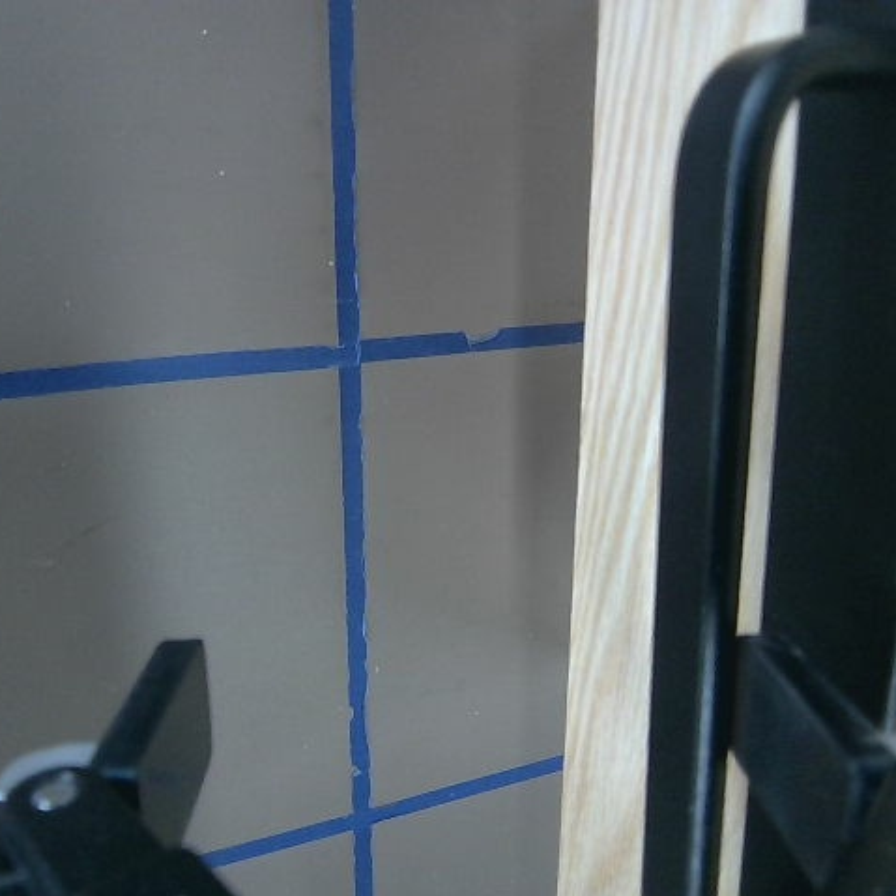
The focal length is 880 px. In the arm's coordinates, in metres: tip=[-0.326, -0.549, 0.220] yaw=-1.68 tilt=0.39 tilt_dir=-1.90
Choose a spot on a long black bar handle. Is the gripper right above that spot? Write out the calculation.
Long black bar handle: at (737, 113)
Spot straight below the gripper: (244, 403)
Error right in the image: about 0.027 m
Error up in the image: about 0.091 m
Image right, in the arm's axes = (cos(yaw), sin(yaw)) = (cos(-1.68), sin(-1.68)) = (-0.109, -0.994)
Image up, in the arm's axes = (-sin(yaw), cos(yaw)) = (0.994, -0.109)
Move = error right * image right + error up * image up = 0.027 * (-0.109, -0.994) + 0.091 * (0.994, -0.109) = (0.088, -0.037) m
Goal = tip + move = (-0.326, -0.549) + (0.088, -0.037) = (-0.238, -0.586) m
Distance to move = sqrt(0.088^2 + (-0.037)^2) = 0.095 m
Lined up (within 0.02 m)? 0.095 >= 0.02, so no
